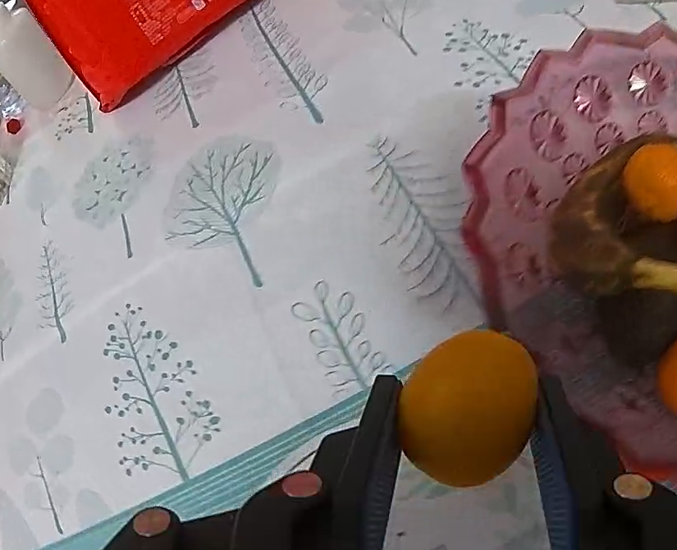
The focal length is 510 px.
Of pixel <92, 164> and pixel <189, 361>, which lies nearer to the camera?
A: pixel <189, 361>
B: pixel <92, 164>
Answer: A: pixel <189, 361>
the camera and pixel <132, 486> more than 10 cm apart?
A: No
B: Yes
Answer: B: Yes
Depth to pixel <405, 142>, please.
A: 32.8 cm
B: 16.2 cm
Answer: A: 32.8 cm
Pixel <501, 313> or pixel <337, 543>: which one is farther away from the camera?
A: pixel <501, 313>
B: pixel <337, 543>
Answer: A: pixel <501, 313>
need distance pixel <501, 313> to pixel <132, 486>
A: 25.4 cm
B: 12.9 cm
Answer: A: 25.4 cm
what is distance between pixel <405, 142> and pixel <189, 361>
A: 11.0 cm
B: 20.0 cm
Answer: B: 20.0 cm
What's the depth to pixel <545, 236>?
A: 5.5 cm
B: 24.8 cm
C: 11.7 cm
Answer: B: 24.8 cm
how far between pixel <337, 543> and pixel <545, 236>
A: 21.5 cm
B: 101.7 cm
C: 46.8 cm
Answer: A: 21.5 cm
